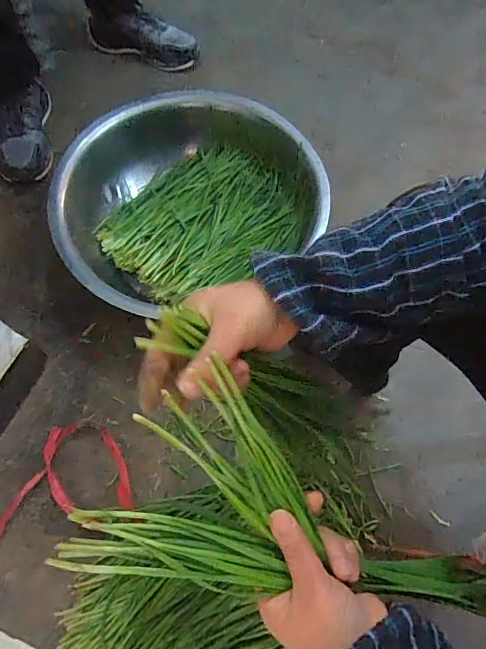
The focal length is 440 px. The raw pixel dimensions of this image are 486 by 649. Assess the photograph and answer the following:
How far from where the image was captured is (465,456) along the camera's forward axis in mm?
785

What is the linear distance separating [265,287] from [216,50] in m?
1.198

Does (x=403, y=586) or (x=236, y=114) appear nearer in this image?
(x=403, y=586)

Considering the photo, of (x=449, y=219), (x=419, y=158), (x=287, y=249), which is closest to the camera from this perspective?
(x=449, y=219)

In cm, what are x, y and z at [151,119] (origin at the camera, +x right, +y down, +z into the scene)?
(-18.8, -41.9, 91.0)

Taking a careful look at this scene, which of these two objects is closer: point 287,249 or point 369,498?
point 369,498

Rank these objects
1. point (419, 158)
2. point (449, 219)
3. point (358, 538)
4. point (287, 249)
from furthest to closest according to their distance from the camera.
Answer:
point (419, 158) > point (287, 249) > point (358, 538) > point (449, 219)

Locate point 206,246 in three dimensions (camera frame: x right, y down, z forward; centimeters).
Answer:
(-6.7, -14.3, 82.2)

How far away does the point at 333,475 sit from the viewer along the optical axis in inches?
30.14

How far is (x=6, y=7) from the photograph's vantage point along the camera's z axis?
848mm

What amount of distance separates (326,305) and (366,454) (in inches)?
21.04

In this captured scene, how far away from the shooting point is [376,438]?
79.8cm

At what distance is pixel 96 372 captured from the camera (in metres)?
0.826

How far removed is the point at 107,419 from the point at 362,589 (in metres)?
0.577

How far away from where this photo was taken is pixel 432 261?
1.052 feet

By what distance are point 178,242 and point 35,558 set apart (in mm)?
588

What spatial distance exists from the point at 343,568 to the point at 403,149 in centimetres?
101.3

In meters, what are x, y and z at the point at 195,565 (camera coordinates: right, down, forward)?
(-0.031, 0.160, 0.296)

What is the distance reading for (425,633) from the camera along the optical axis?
0.936ft

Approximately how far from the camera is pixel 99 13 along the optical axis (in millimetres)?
1013

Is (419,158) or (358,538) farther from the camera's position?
(419,158)

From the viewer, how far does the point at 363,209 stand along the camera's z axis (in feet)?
3.394

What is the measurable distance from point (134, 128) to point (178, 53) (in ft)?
1.134
